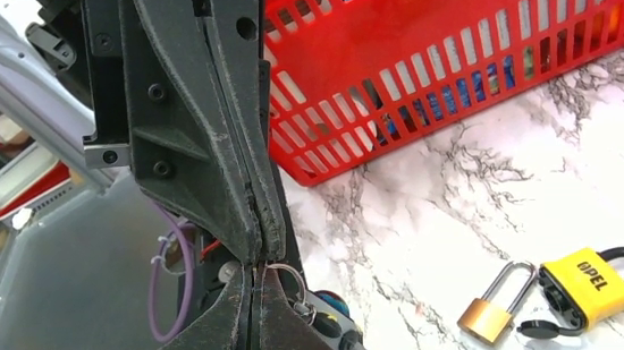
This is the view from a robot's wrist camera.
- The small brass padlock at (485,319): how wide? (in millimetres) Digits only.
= 25
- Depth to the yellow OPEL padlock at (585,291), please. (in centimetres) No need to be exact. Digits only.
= 29
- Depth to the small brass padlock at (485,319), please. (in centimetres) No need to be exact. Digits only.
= 32
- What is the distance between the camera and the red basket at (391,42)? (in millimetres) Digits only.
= 382
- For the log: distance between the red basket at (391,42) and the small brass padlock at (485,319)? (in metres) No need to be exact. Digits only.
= 0.24
